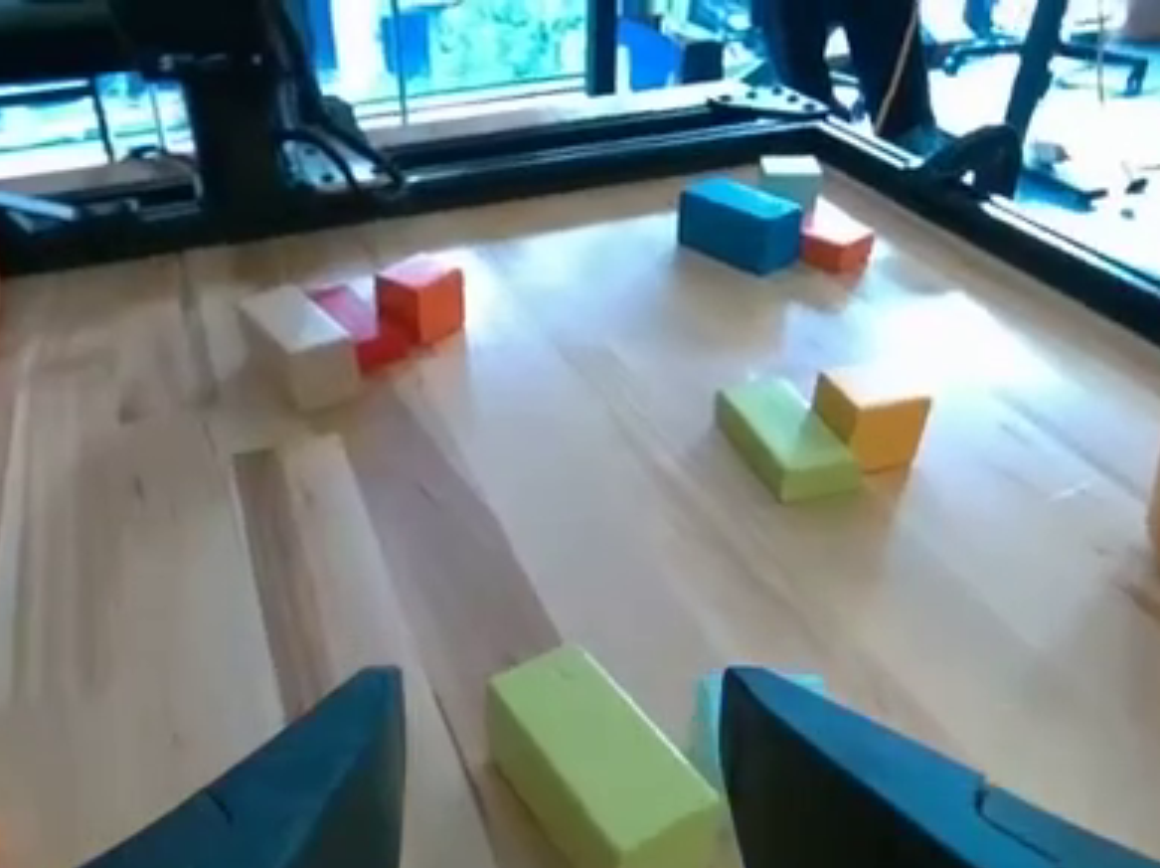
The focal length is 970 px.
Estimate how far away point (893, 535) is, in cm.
33.6
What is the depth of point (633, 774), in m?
0.224
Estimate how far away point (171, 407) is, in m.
0.416
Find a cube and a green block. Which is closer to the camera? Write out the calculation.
Cube: pixel (872, 401), depth: about 34.7 cm
Green block: pixel (621, 800), depth: about 21.9 cm
Depths: 21.9 < 34.7
Answer: green block
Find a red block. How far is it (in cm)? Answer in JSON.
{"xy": [383, 344], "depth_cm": 43.6}
